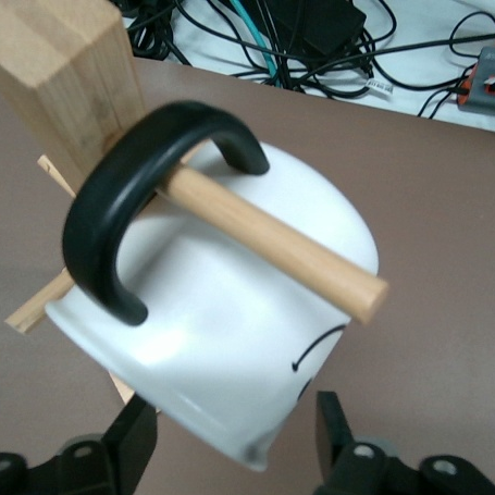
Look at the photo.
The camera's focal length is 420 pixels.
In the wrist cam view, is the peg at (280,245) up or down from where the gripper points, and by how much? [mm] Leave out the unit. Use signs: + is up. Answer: 73
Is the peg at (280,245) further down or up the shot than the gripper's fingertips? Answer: up
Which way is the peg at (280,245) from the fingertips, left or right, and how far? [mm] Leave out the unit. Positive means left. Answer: -15
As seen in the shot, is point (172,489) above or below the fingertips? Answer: below
